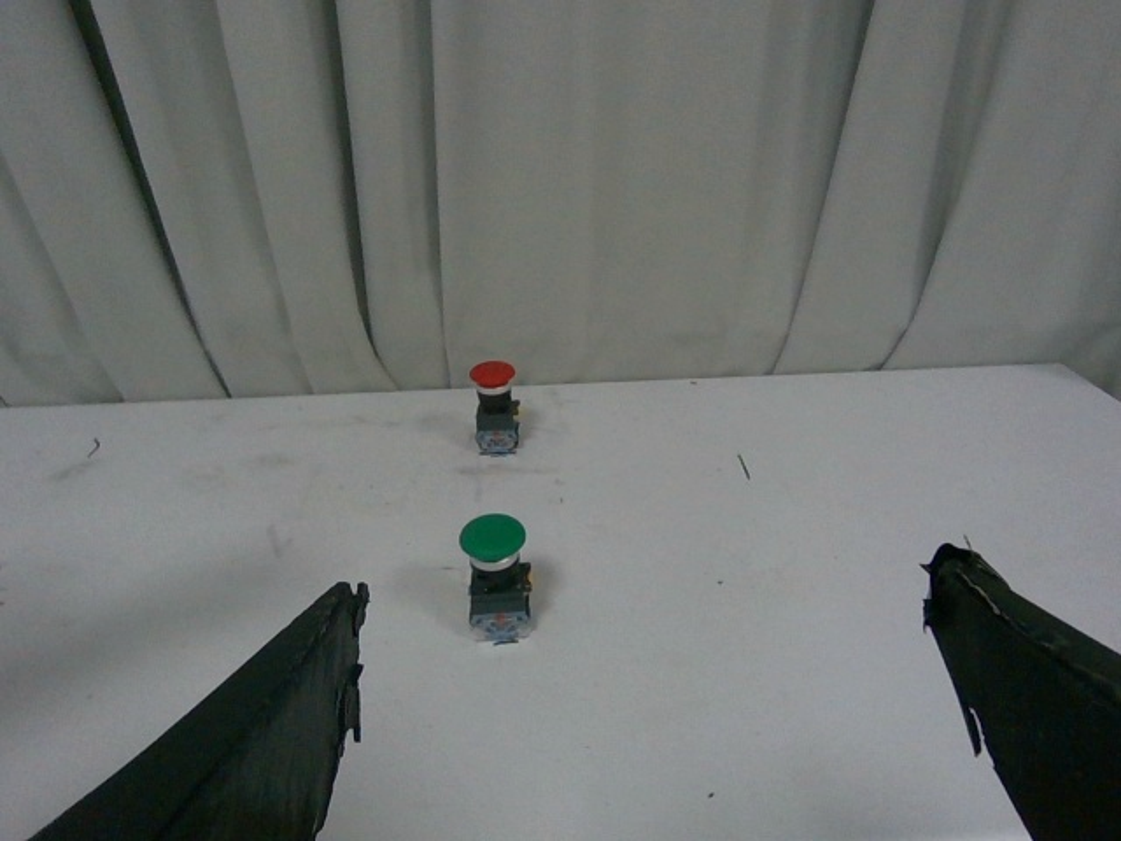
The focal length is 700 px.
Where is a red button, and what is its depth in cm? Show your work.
Position in the image: (487, 375)
Edge pixels: (470, 374), (514, 374)
Apparent span = 514 - 470 = 44 px
True span ~ 3.8 cm
Distance = focal length * true span / apparent span = 700 * 3.8 / 44 = 60.5 cm
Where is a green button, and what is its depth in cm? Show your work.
Position in the image: (493, 538)
Edge pixels: (459, 537), (524, 537)
Apparent span = 524 - 459 = 65 px
True span ~ 3.9 cm
Distance = focal length * true span / apparent span = 700 * 3.9 / 65 = 42.0 cm
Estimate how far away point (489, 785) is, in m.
0.370
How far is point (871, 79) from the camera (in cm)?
57.0
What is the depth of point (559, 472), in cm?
61.6
